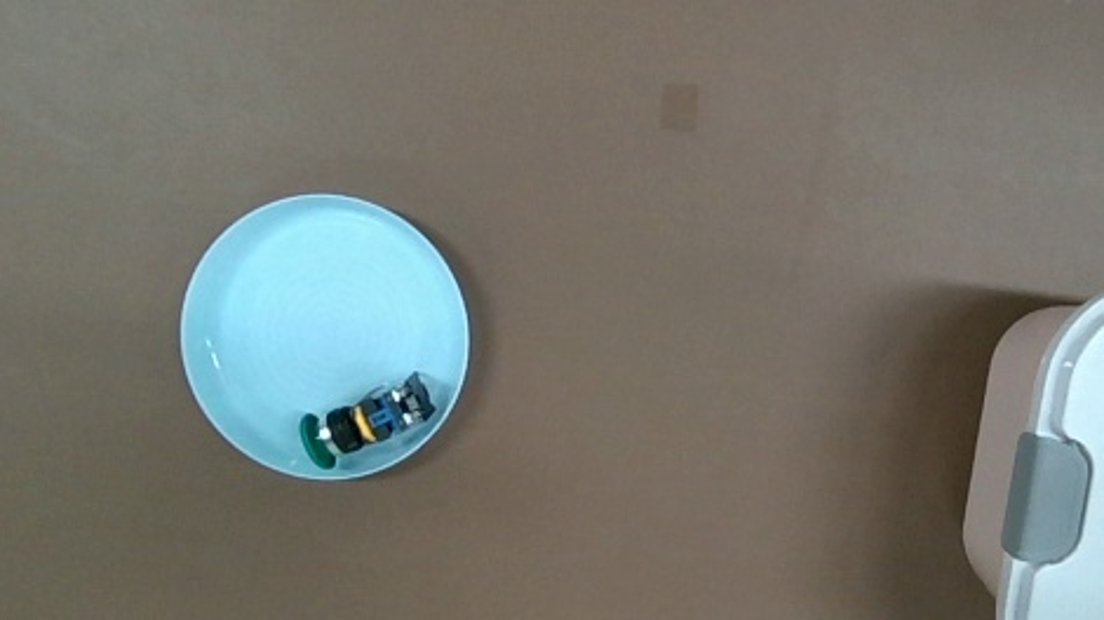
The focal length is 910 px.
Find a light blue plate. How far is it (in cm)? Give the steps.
Pixel: (320, 299)
Edges: (182, 337), (468, 337)
Size in pixels = 468 - 182 = 286 px
Physical size ≈ 18.5 cm
Distance = focal length × physical size / size in pixels = 910 × 18.5 / 286 = 58.9 cm
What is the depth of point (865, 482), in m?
0.613
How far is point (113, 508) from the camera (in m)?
0.609
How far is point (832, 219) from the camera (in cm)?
59.7
